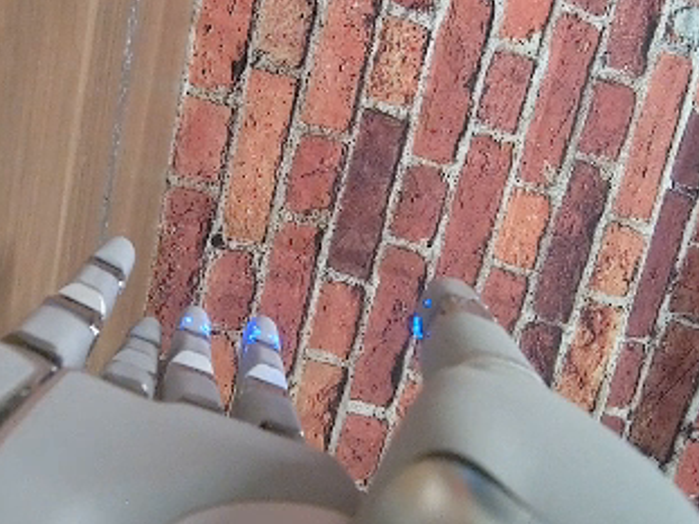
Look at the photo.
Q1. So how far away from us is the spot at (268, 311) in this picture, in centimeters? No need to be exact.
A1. 61

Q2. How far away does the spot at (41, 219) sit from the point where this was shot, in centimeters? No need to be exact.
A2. 21

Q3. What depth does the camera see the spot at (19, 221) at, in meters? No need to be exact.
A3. 0.18

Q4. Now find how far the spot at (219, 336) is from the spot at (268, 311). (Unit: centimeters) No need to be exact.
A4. 7

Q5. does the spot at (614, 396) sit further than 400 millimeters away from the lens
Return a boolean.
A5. True

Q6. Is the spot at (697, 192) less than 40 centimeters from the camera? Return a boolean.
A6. False

